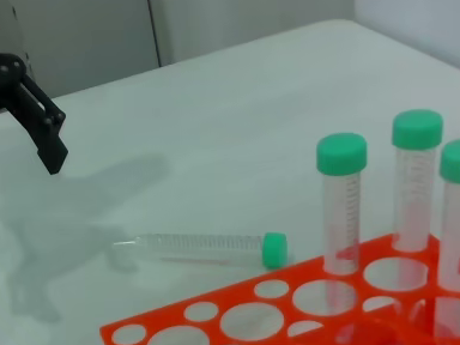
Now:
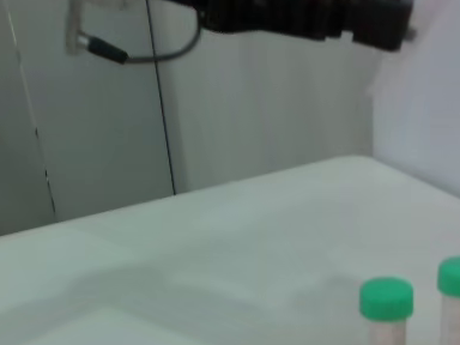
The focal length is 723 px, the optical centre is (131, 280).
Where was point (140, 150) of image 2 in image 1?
[122, 25]
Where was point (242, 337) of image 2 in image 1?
[218, 206]
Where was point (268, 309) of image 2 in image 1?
[244, 179]
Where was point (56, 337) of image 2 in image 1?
[39, 214]
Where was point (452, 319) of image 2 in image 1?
[404, 170]
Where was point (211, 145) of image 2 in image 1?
[194, 17]
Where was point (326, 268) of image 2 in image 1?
[302, 136]
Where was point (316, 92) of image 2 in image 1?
out of view
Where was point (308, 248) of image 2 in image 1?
[285, 117]
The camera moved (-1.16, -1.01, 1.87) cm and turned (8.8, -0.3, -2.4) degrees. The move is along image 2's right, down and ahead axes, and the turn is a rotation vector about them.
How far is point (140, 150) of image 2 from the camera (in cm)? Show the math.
Same point in image 1: (122, 25)
Lens distortion: small
Corrected for the turn = (122, 25) rotated by (-8.8, 0.3, 2.4) degrees = (134, 144)
Shift in x = 134 − 140 = -6 px, too small to triangulate
Depth by eye ≈ 148.7 cm
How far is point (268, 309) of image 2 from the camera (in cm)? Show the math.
Same point in image 1: (244, 179)
Lens distortion: small
Corrected for the turn = (244, 179) rotated by (-8.8, 0.3, 2.4) degrees = (249, 295)
Shift in x = 249 − 268 = -19 px
Pixels from centre = 249 − 131 = 118 px
Depth = (focal length × move right − pixels from centre × move ahead) ÷ shift = (723 × (-1.16) − 118 × 1.87) ÷ (-19) = (-838.68 − 220.66) ÷ (-19) = -1059.34 ÷ (-19) = 55.8 cm
